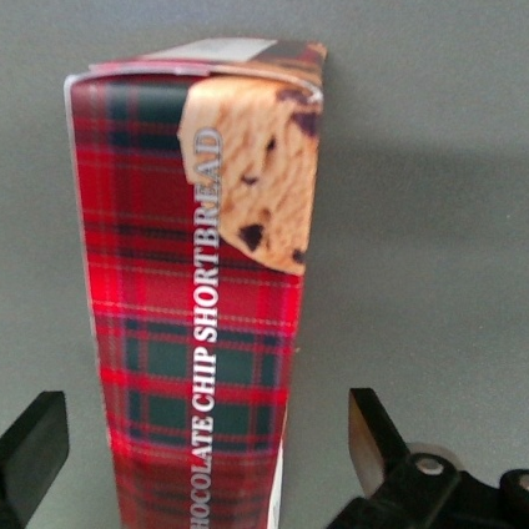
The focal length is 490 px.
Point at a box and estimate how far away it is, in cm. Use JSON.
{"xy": [194, 255], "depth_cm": 7.7}
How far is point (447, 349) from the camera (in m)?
0.186
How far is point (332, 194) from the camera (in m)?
0.162
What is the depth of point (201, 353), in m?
0.086
